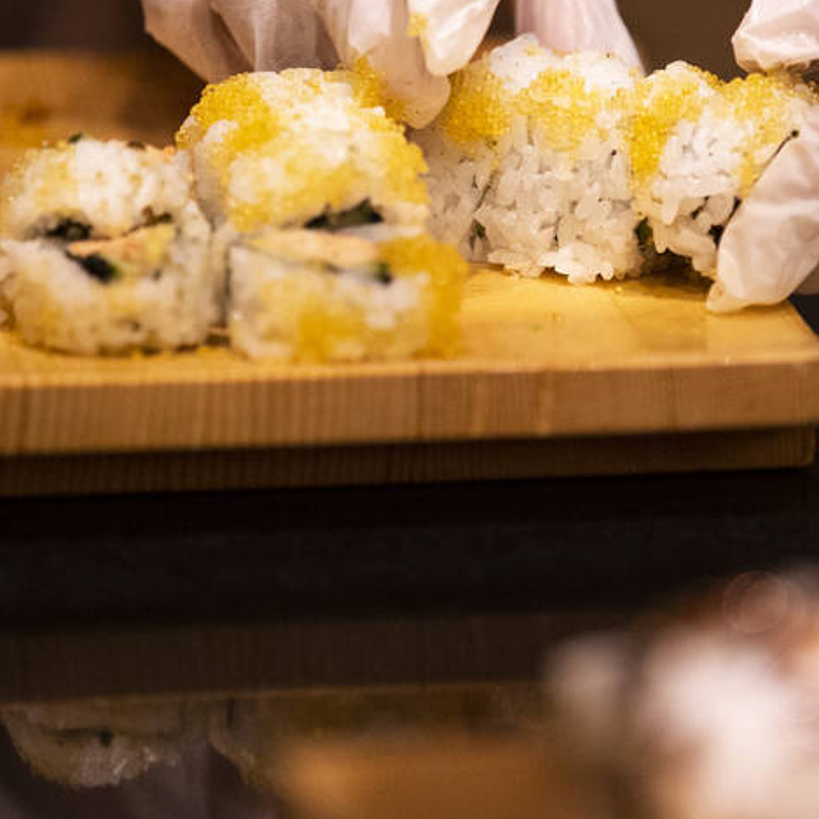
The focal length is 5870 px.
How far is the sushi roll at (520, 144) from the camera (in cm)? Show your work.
Edges: (528, 36), (528, 278)
True size ≈ 4.5 cm
Apparent size = 278 - 36 = 242 px
Distance = focal length · true size / apparent size = 5870 · 4.5 / 242 = 109.2 cm
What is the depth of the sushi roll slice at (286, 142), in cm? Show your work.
Edges: (188, 156), (419, 148)
True size ≈ 4.2 cm
Apparent size = √((419 - 188)² + (156 - 148)²) = 231 px
Distance = focal length · true size / apparent size = 5870 · 4.2 / 231 = 106.7 cm
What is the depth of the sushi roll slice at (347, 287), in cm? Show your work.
Edges: (228, 294), (462, 294)
True size ≈ 4.1 cm
Apparent size = 462 - 228 = 234 px
Distance = focal length · true size / apparent size = 5870 · 4.1 / 234 = 102.9 cm
